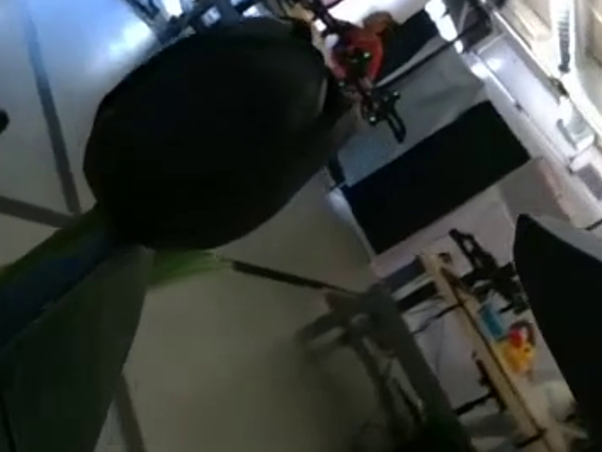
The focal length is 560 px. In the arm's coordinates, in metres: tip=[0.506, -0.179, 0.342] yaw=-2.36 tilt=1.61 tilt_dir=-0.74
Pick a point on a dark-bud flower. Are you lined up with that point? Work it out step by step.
Dark-bud flower: pixel (206, 145)
Where the gripper would land if lowered vertically: below the image
Gap right in the image ≈ -0.035 m
Gap up in the image ≈ -0.014 m (as if seen from straight overhead; perspective puts the point's pixel above the landing spot)
Image right, in the arm's axes = (cos(yaw), sin(yaw)) = (cos(-2.36), sin(-2.36)) = (-0.710, -0.704)
Image up, in the arm's axes = (-sin(yaw), cos(yaw)) = (0.704, -0.710)
Move = gap right × image right + gap up × image up = -0.035 × (-0.710, -0.704) + (-0.014) × (0.704, -0.710) = (0.015, 0.035) m
Target = tip + move = (0.506, -0.179) + (0.015, 0.035) = (0.521, -0.144) m
Length of the move = √(0.015² + 0.035²) = 0.038 m
Lined up (within 0.02 m)? 0.038 ≥ 0.02, so no
